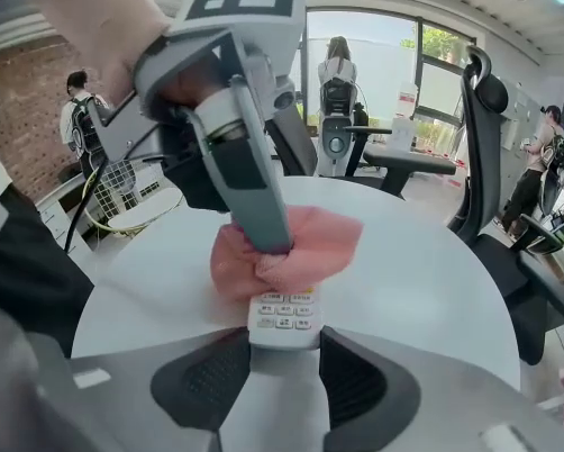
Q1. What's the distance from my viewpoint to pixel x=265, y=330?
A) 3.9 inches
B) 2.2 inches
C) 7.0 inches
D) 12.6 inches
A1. A

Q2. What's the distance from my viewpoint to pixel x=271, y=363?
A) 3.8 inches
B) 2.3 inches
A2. A

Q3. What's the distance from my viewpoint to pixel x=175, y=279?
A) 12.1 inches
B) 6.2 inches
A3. B

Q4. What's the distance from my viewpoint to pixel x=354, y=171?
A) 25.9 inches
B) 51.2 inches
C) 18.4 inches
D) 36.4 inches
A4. D

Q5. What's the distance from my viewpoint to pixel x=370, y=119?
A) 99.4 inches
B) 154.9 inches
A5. A

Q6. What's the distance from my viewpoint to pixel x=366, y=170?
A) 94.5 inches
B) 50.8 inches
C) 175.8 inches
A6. A

